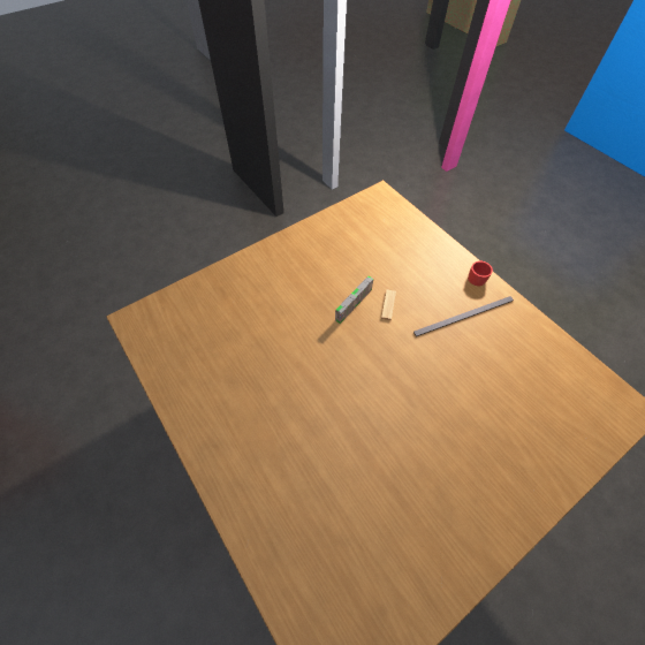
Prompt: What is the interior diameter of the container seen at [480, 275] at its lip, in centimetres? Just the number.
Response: 4.9

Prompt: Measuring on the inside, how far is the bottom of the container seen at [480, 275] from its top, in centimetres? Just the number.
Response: 4.0

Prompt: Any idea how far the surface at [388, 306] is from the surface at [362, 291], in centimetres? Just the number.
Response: 8.3

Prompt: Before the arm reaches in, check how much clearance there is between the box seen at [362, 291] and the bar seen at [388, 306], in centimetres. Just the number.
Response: 3.9

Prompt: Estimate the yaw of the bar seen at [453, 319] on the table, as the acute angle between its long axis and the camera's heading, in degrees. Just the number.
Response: 67

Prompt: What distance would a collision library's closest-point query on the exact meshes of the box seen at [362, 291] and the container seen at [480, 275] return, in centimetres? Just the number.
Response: 26.8

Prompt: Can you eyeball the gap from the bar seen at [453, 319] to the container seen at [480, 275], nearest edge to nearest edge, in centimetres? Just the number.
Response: 5.9

